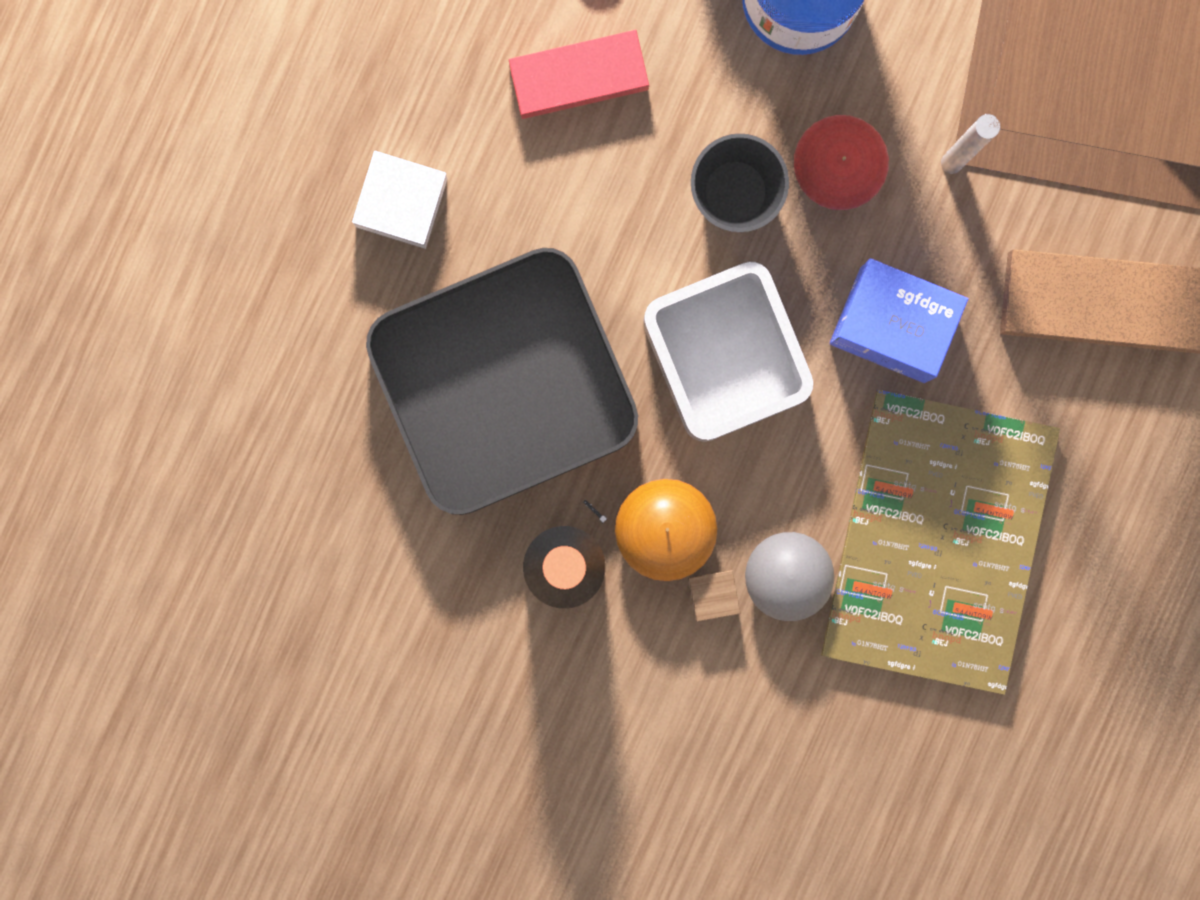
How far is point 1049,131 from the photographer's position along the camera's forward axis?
3.420 metres

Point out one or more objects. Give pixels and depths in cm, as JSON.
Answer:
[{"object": "ball", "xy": [789, 576], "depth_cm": 366.1}, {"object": "cup", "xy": [739, 182], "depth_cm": 373.0}]

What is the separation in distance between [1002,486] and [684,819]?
34.6 cm

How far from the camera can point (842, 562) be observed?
3710 mm

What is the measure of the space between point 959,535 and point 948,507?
0.074ft

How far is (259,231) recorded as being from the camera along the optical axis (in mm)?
3731

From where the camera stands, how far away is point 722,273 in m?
3.662

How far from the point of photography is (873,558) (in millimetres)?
3709

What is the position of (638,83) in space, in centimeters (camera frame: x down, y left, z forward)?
(-27.4, -2.9, 369.8)

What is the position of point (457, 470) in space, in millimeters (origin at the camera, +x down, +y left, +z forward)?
(15, 107, 3725)

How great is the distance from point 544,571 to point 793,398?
275mm

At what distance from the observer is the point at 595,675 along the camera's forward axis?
3.725 m

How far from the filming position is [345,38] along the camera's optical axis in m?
3.734

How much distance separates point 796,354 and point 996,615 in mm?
251

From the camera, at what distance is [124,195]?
3.730 meters
